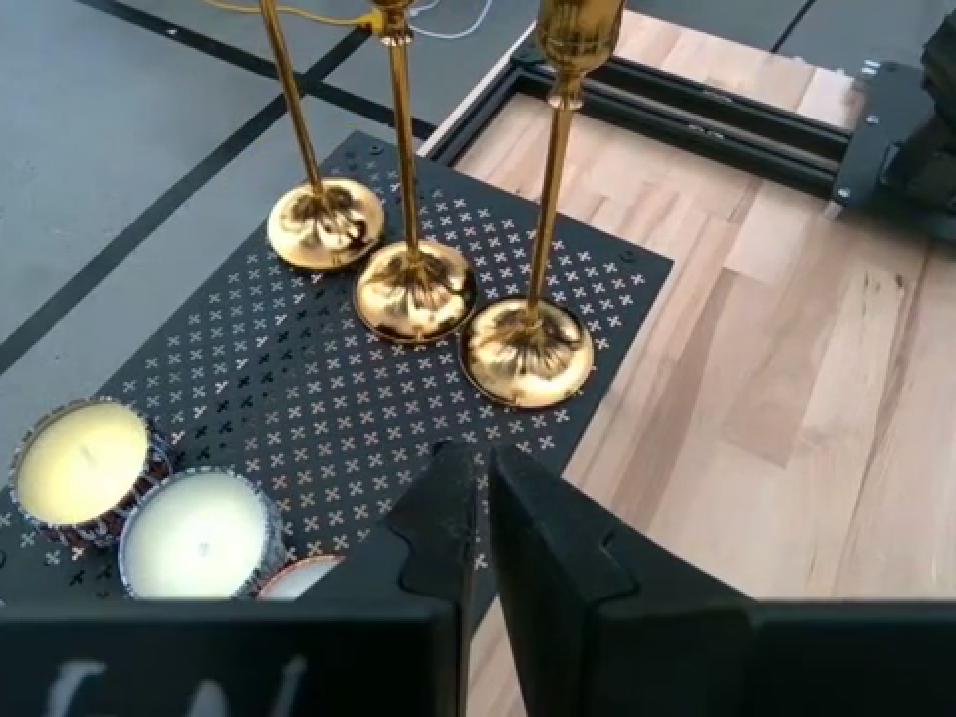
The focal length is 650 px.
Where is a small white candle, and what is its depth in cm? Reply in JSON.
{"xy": [202, 534], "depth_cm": 25.0}
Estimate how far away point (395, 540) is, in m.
0.070
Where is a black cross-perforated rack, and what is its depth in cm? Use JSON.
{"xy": [281, 395], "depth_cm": 32.1}
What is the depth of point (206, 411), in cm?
31.7
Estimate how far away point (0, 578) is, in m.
0.277
